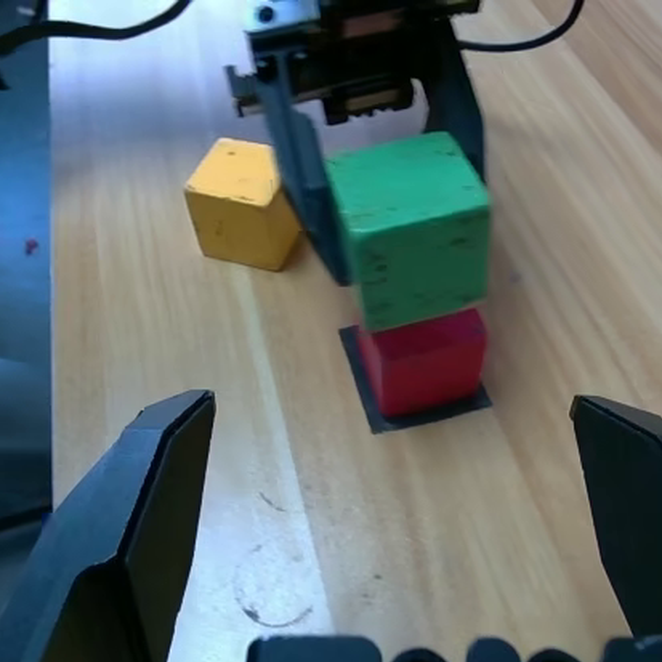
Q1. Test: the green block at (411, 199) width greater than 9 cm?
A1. no

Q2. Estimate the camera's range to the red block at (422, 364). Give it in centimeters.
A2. 22.1 cm

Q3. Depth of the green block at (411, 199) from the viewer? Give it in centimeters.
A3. 17.5 cm

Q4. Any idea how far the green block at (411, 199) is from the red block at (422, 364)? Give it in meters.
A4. 0.065 m

